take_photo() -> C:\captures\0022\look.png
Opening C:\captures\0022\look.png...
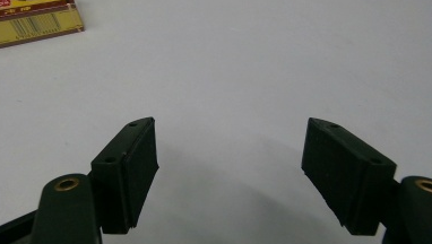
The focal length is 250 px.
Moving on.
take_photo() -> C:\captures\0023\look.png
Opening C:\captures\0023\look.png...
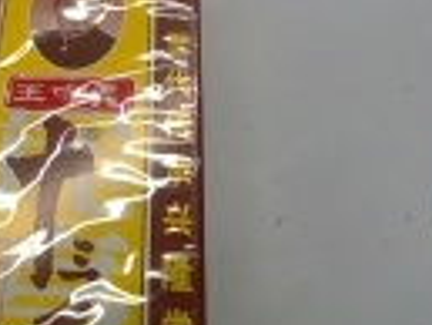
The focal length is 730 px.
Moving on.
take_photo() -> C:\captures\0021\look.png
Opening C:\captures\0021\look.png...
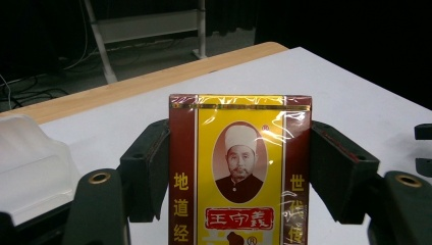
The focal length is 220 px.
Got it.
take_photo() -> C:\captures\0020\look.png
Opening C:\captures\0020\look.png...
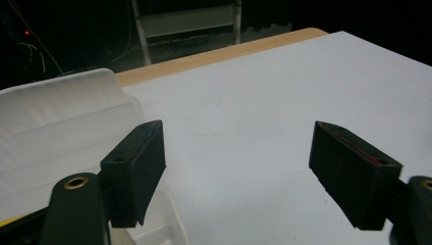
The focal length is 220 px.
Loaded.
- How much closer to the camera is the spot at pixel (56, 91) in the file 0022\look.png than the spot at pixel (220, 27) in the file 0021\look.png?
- 198.0 cm.
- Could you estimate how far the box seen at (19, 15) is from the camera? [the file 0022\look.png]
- ~18.1 cm.
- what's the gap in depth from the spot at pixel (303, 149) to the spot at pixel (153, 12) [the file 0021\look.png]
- ~142.1 cm.
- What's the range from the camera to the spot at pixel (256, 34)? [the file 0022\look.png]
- ~21.1 cm.
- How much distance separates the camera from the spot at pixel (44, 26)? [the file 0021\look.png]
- ~113.5 cm.
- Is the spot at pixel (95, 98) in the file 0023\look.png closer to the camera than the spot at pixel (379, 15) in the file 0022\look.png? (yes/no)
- Yes.
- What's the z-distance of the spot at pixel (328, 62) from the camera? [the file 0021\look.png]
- ~51.1 cm.
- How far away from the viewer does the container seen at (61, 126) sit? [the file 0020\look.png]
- ~24.0 cm.
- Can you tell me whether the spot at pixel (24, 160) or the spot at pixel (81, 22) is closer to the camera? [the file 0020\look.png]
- The spot at pixel (24, 160).
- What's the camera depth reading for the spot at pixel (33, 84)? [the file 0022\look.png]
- ~16.5 cm.
